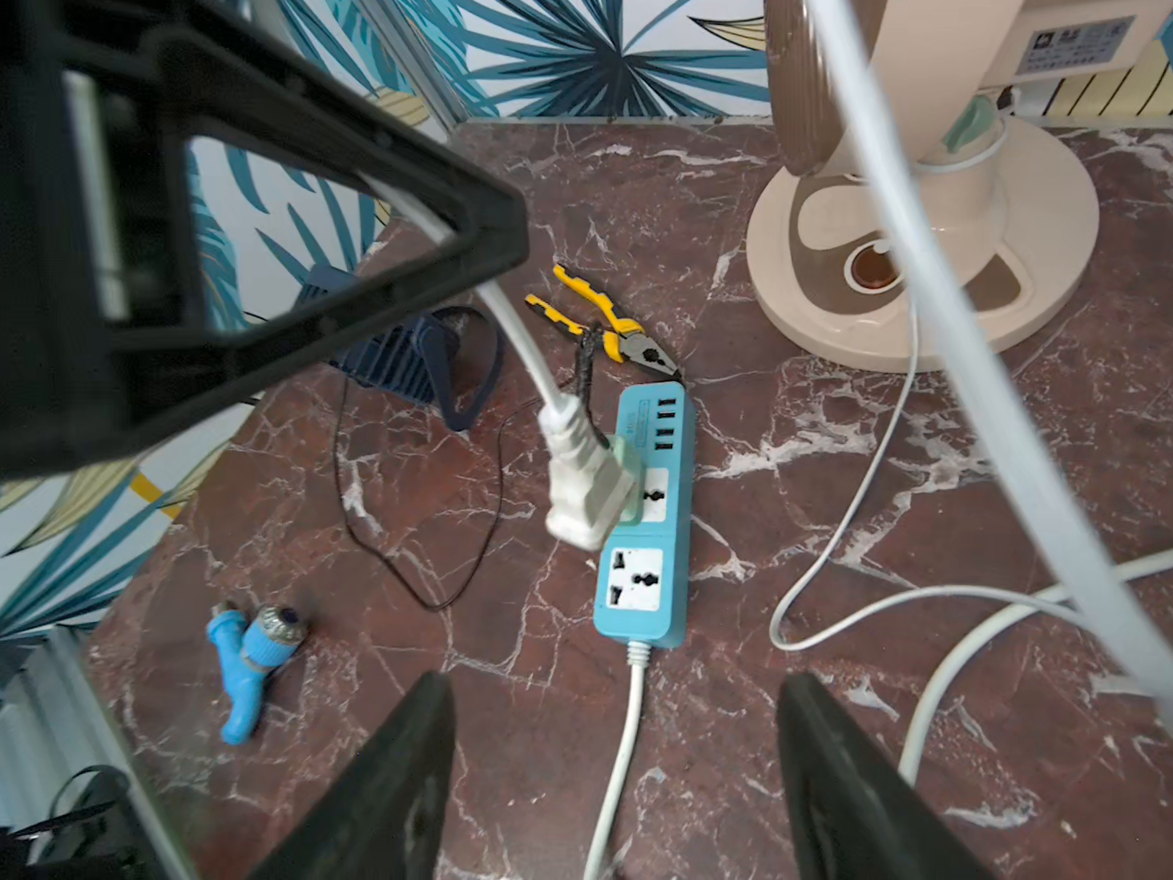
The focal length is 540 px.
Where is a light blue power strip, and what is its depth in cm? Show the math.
Location: (644, 561)
Edges: (639, 640), (654, 383)
Span in pixels = sqrt((654 - 639)^2 + (640 - 383)^2) = 257 px
Real span: about 15.8 cm
Distance from the camera = focal length * real span / span in pixels = 540 * 15.8 / 257 = 33.2 cm
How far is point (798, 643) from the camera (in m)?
0.304
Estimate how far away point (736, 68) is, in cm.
52.0
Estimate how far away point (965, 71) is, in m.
0.184
